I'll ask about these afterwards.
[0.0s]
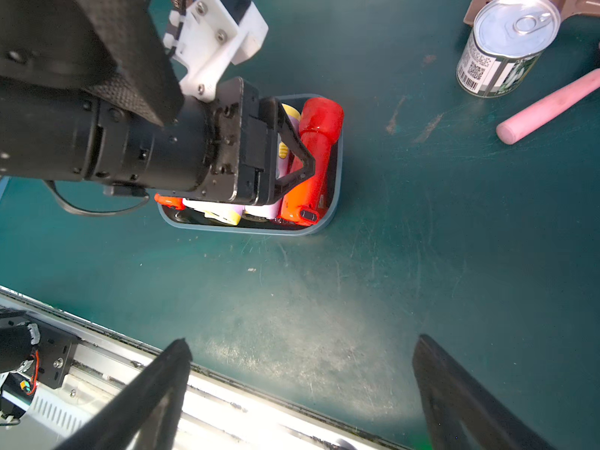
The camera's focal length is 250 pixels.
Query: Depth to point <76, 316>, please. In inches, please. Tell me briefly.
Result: The camera is 15.8 inches from point <76, 316>.
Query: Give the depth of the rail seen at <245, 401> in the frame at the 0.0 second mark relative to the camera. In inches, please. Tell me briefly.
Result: Approximately 12.4 inches.
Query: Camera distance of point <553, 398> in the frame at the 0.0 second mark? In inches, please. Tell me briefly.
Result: That's 9.9 inches.
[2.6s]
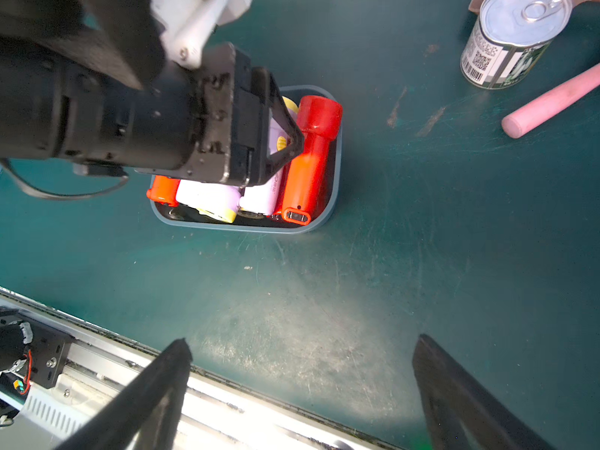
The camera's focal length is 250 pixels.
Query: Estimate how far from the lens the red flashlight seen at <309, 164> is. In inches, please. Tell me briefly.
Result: It's 10.2 inches away.
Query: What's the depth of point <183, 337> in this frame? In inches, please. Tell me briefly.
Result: Roughly 13.5 inches.
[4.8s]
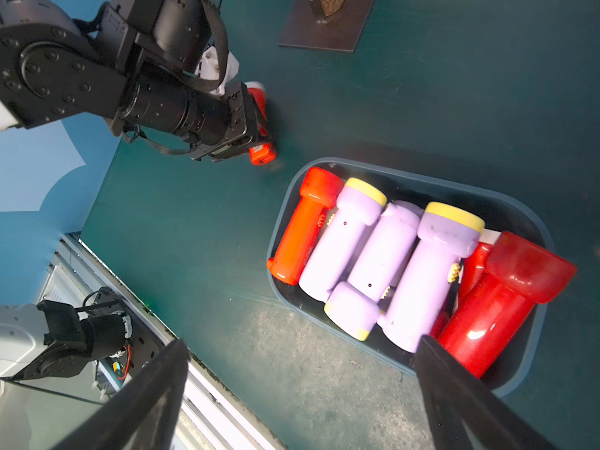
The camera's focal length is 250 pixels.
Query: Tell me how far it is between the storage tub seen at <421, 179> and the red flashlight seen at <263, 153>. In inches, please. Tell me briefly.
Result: I get 8.7 inches.
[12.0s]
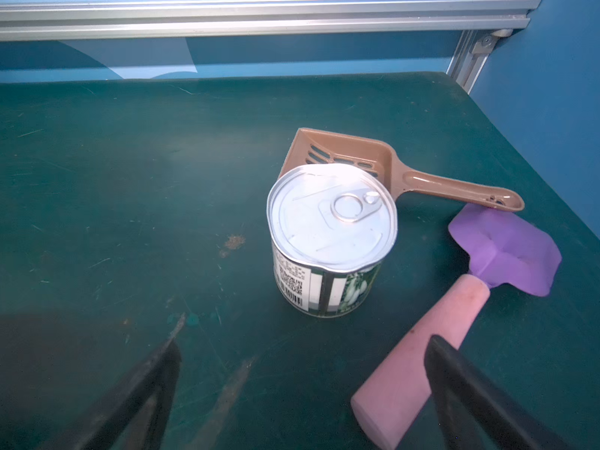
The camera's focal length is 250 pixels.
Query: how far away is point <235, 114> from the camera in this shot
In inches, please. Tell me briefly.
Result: The depth is 12.8 inches.
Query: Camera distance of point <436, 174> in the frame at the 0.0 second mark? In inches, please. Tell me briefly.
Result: I'd say 12.3 inches.
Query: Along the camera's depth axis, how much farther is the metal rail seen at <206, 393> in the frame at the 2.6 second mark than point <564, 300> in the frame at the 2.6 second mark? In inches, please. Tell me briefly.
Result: It's 2.6 inches deeper.
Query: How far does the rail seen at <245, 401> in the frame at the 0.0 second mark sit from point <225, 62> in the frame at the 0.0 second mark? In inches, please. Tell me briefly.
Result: They're about 13.3 inches apart.
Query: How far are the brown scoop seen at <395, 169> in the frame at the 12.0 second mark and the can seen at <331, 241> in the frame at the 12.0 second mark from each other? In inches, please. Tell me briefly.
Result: Around 4.9 inches.
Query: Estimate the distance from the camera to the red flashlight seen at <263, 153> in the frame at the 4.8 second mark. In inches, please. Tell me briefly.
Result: About 14.7 inches.
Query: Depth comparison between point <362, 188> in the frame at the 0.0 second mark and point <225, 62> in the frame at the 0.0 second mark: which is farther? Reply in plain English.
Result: Point <362, 188> in the frame at the 0.0 second mark, by depth.
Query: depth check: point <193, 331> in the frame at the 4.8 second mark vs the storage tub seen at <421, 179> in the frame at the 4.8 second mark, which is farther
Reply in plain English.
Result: Point <193, 331> in the frame at the 4.8 second mark, by depth.
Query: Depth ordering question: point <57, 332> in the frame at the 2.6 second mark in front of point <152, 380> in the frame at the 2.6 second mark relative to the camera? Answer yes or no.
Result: No.
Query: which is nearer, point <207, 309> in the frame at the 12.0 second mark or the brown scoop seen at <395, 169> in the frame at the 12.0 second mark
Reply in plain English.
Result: Point <207, 309> in the frame at the 12.0 second mark, I think.
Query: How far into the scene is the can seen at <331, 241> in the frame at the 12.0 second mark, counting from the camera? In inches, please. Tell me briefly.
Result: Maybe 5.6 inches.
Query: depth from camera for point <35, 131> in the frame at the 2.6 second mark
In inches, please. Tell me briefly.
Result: 3.7 inches.
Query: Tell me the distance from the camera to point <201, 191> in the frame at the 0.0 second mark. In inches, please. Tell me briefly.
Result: Roughly 6.4 inches from the viewpoint.
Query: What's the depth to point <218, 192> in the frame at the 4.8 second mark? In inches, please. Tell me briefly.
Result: Close to 16.7 inches.
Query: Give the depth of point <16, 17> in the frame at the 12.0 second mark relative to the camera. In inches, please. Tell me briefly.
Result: Roughly 11.4 inches from the viewpoint.
